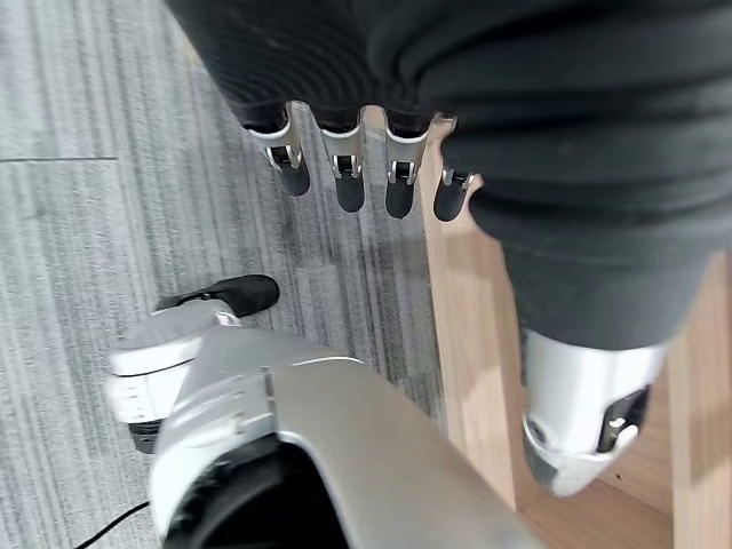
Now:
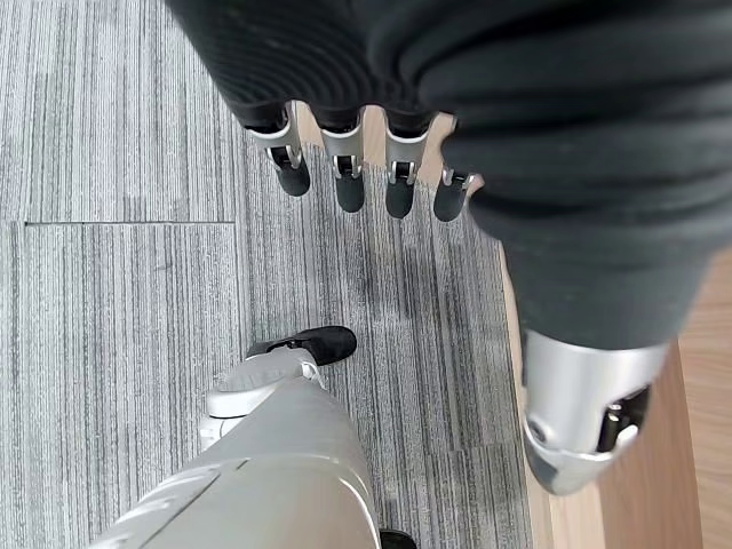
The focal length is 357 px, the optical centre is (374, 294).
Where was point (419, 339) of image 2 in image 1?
[344, 283]
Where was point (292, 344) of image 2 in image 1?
[206, 296]
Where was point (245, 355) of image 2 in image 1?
[152, 310]
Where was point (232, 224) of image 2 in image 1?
[115, 161]
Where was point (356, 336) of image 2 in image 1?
[278, 284]
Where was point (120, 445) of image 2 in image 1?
[20, 417]
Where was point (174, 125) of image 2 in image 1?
[22, 34]
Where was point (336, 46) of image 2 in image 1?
on the gripper
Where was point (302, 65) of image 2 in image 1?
on the gripper
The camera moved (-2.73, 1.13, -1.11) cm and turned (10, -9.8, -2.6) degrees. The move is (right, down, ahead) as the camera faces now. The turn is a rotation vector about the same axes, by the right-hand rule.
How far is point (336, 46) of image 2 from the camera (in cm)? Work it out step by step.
In image 1: it moves with the camera, so can't triangulate
Depth by eye ≈ 6.3 cm
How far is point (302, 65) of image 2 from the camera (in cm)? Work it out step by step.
In image 1: it moves with the camera, so can't triangulate
Depth by eye ≈ 7.0 cm
